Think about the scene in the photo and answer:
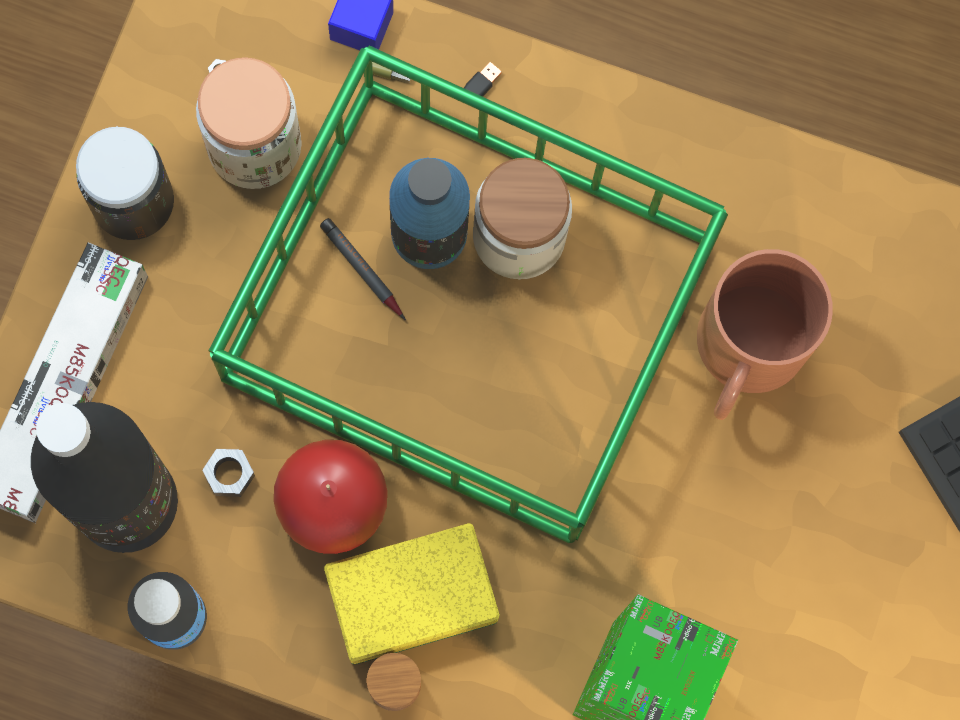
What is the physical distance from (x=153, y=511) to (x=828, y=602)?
0.49m

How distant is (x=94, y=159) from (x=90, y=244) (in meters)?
0.08

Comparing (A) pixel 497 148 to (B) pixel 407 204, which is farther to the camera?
(A) pixel 497 148

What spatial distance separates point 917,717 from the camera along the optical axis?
5.352 ft

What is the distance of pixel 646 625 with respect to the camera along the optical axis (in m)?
1.44

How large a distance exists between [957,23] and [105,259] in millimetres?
1355

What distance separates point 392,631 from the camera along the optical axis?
63.04 inches

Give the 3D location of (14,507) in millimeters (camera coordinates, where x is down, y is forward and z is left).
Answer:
(105, 1609, 332)

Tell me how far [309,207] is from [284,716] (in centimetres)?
93.9

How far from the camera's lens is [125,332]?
1676 millimetres

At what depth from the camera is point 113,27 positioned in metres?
2.63

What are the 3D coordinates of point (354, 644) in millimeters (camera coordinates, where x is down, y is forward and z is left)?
(202, 1599, 89)

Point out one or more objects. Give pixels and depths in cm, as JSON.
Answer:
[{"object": "cylinder", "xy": [394, 681], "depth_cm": 158.5}, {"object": "sponge", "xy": [412, 593], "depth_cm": 160.7}]

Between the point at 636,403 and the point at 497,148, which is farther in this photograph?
the point at 497,148

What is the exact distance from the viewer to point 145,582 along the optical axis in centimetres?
152.8

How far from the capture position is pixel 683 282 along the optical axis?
1.61 meters

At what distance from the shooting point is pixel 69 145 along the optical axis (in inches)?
102.53
